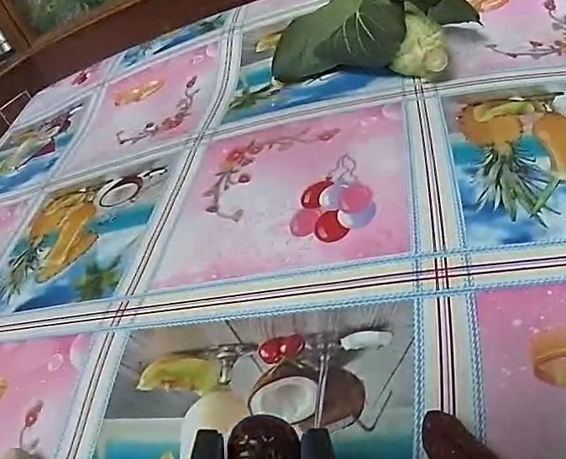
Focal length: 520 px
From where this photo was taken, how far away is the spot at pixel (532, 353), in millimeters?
roughly 151 millimeters
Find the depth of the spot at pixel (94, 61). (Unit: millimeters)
roughly 1288 millimeters
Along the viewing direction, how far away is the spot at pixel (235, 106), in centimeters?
roughly 36.4 centimeters
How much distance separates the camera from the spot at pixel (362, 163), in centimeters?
roughly 26.0 centimeters
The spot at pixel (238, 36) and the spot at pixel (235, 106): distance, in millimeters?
roughly 103 millimeters
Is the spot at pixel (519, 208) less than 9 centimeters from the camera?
no
